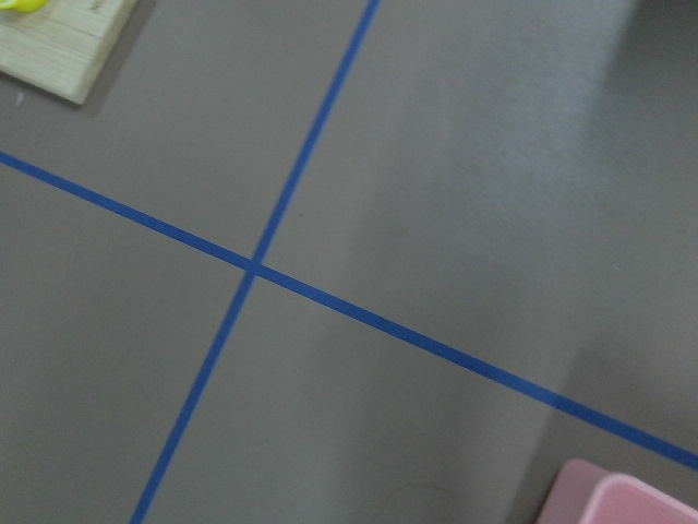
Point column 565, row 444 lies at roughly thirty-seven centimetres from the camera.
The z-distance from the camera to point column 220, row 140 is forty-six centimetres.
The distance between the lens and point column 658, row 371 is thirty-six centimetres.
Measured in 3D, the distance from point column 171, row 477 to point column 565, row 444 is thirty-one centimetres.
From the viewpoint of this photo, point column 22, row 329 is forty-six centimetres away.
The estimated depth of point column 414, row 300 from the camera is forty centimetres.
